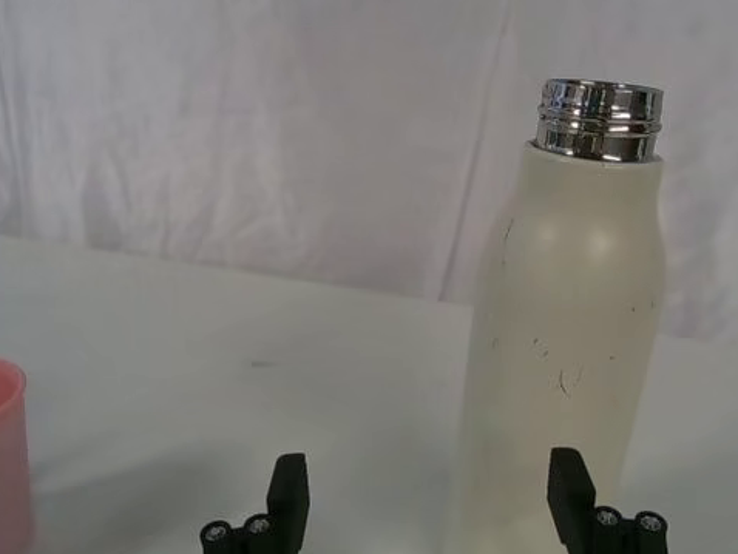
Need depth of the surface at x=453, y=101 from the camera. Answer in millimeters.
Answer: Approx. 571 mm.
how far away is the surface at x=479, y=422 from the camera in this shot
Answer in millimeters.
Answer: Approx. 228 mm.
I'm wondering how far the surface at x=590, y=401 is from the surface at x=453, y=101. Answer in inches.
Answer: Approx. 16.7 in.
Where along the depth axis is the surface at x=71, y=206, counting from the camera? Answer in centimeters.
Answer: Approx. 73.5 cm.
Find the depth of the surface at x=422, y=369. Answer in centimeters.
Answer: Approx. 46.3 cm.
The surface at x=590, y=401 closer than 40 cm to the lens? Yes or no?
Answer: Yes.
